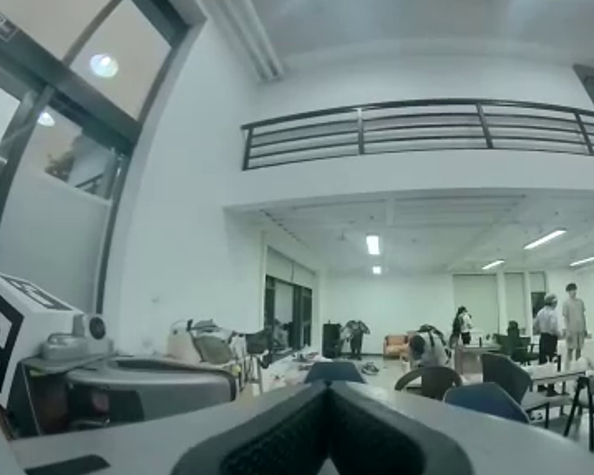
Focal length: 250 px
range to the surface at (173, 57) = 3.73 metres
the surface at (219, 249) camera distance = 4.40 metres
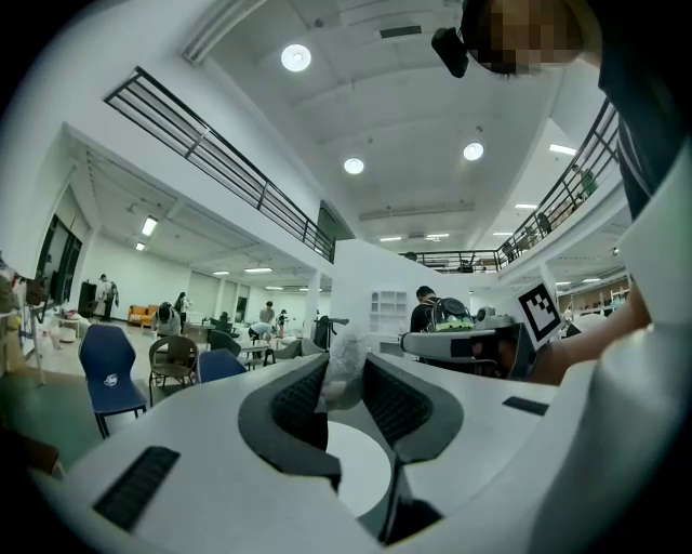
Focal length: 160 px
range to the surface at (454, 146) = 5.23 metres
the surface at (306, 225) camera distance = 6.21 metres
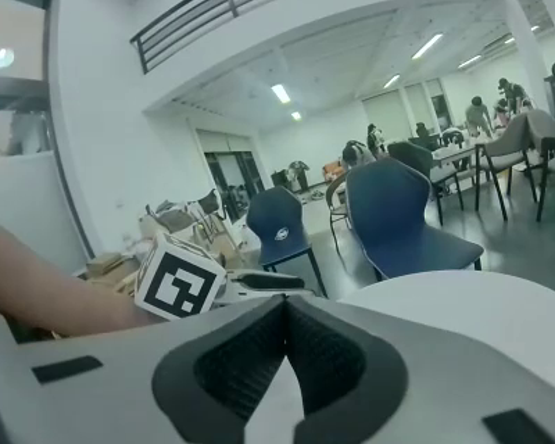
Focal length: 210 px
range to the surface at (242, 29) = 2.55 metres
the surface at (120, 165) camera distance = 2.95 metres
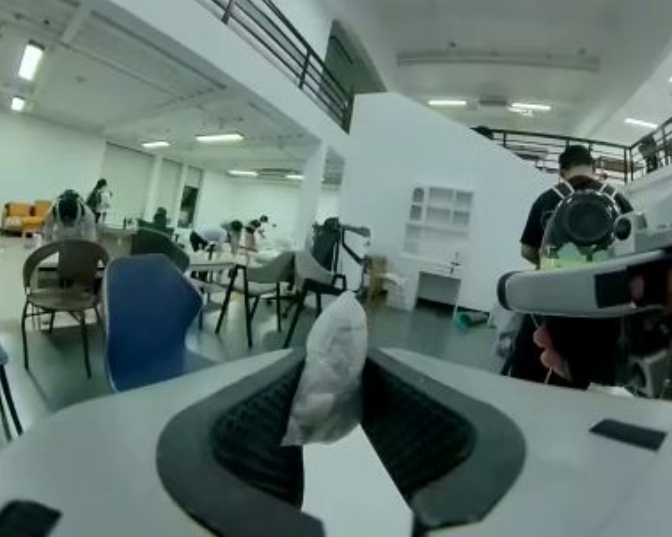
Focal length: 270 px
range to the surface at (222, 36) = 2.66 metres
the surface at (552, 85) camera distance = 7.27 metres
